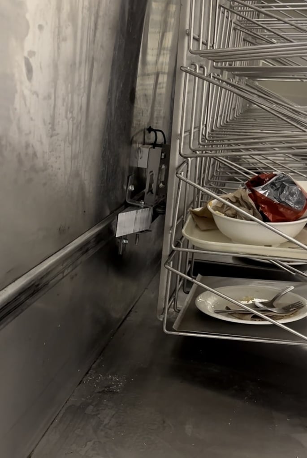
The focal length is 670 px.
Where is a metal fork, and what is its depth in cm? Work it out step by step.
Location: (265, 310)
Edge pixels: (214, 312), (303, 306)
Span in the image = √((303 - 214)² + (312 - 306)²) = 89 px
Actual span ≈ 17.5 cm
Depth = focal length · actual span / span in the image = 670 · 17.5 / 89 = 131.7 cm
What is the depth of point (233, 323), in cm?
130.5
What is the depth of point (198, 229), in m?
1.277
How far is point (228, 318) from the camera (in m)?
1.290
